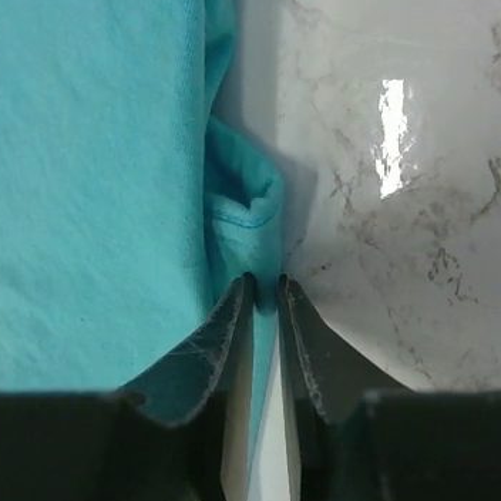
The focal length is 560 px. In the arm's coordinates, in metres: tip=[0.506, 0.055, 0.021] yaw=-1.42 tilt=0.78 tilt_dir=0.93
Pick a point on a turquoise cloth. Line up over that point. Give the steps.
Turquoise cloth: at (23, 64)
Going straight down, the gripper lands at: (266, 292)
Error right in the picture ≈ -0.077 m
Error up in the picture ≈ 0.057 m
Picture right, in the arm's axes = (cos(yaw), sin(yaw)) = (cos(-1.42), sin(-1.42)) = (0.150, -0.989)
Picture up, in the arm's axes = (-sin(yaw), cos(yaw)) = (0.989, 0.150)
Move = error right × picture right + error up × picture up = -0.077 × (0.150, -0.989) + 0.057 × (0.989, 0.150) = (0.045, 0.085) m
Goal = tip + move = (0.506, 0.055) + (0.045, 0.085) = (0.551, 0.140) m
Length of the move = √(0.045² + 0.085²) = 0.096 m
Lined up already (within 0.02 m)? 0.096 ≥ 0.02, so no
